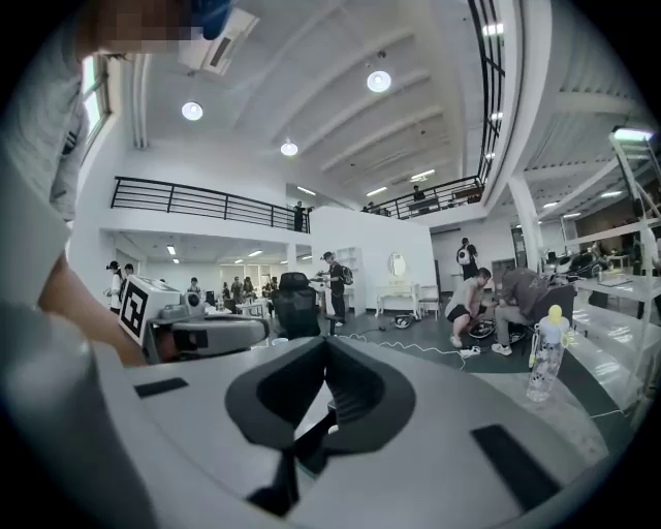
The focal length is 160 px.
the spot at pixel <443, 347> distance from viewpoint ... 66.4 in.
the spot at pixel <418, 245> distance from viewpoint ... 137.4 in.
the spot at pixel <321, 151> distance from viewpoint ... 232.9 in.
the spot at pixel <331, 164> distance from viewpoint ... 256.9 in.
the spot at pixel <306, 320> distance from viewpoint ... 66.2 in.
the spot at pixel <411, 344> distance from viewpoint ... 78.9 in.
